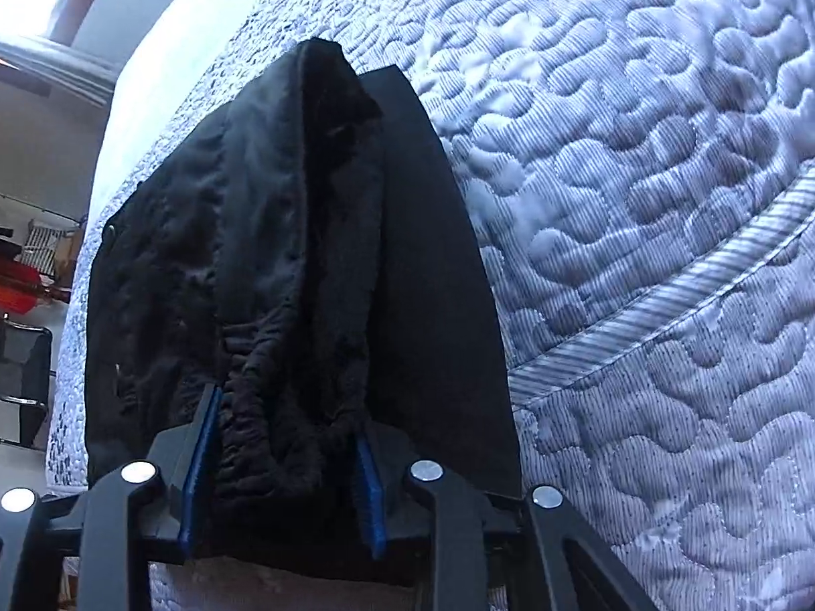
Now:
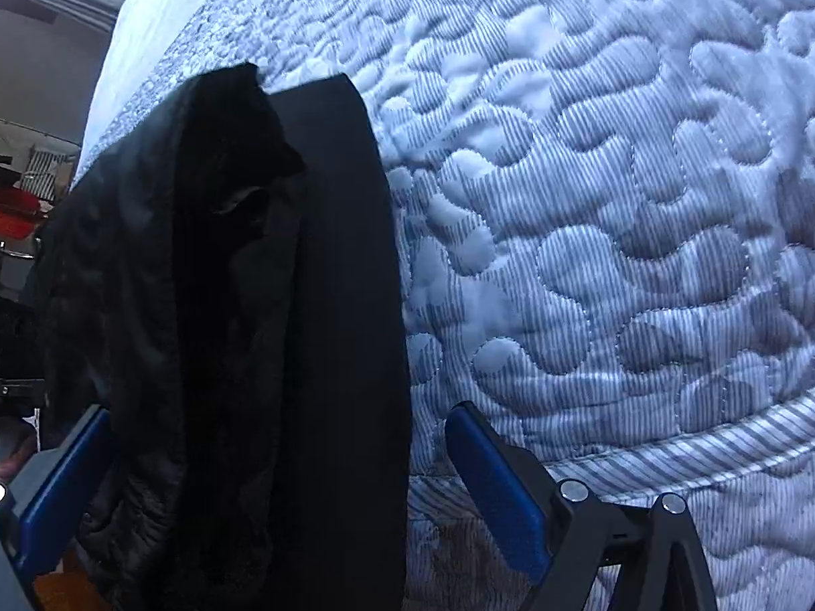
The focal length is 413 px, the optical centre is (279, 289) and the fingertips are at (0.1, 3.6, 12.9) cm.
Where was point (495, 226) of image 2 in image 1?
[521, 156]
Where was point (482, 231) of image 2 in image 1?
[512, 162]
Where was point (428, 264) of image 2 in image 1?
[477, 197]
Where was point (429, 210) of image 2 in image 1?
[469, 159]
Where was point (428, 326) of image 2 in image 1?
[487, 239]
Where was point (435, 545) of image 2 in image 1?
[534, 428]
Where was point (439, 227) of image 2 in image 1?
[480, 169]
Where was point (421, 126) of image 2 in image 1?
[452, 106]
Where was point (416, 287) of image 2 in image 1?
[472, 214]
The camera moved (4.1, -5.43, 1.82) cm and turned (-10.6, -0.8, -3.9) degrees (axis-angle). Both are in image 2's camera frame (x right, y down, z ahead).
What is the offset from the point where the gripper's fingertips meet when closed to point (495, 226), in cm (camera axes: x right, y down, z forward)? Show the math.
Same point in image 1: (521, 156)
Lens distortion: too large to triangulate
Estimated depth: about 11.2 cm
Right of the camera: about 6.5 cm
Down from the camera: about -1.9 cm
Offset = (right, down, depth) - fingertips = (6.5, -1.9, 11.2) - (0.1, 3.6, 12.9) = (6.4, -5.5, -1.7) cm
Between the fingers? no
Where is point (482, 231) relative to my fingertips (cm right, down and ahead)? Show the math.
Same point in image 1: (512, 162)
Lens distortion: too large to triangulate
Estimated depth: about 11.6 cm
Right of the camera: about 6.3 cm
Down from the camera: about -1.8 cm
Offset = (right, down, depth) - fingertips = (6.3, -1.8, 11.6) - (0.1, 3.6, 12.9) = (6.2, -5.4, -1.3) cm
Between the fingers? no
